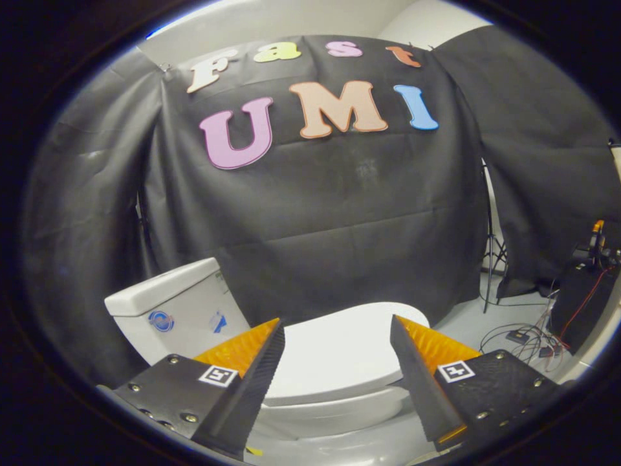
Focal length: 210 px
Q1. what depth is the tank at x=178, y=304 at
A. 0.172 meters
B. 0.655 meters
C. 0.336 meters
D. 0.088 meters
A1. C

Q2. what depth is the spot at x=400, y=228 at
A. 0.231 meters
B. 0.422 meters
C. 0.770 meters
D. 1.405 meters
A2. C

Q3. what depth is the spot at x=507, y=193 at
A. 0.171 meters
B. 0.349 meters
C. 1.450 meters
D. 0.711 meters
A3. D

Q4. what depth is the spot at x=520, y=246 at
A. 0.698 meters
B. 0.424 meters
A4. A

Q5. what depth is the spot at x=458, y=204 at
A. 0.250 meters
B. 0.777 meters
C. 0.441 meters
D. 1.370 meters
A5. B

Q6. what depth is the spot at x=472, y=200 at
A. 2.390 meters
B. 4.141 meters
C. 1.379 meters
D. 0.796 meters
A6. D

